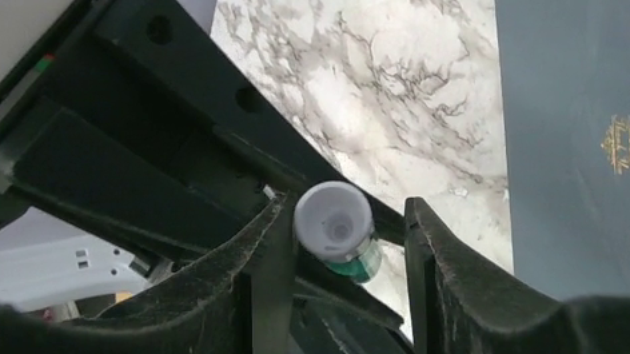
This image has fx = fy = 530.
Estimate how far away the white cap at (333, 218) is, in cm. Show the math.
Actual size ≈ 2.0 cm
Endpoints: (333, 182), (333, 261)
Size in pixels = 261 − 182 = 79 px
Distance from the camera = focal length × actual size / size in pixels = 530 × 2.0 / 79 = 13.4 cm
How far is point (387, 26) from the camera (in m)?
0.458
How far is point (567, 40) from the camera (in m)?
0.335
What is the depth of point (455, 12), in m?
0.402
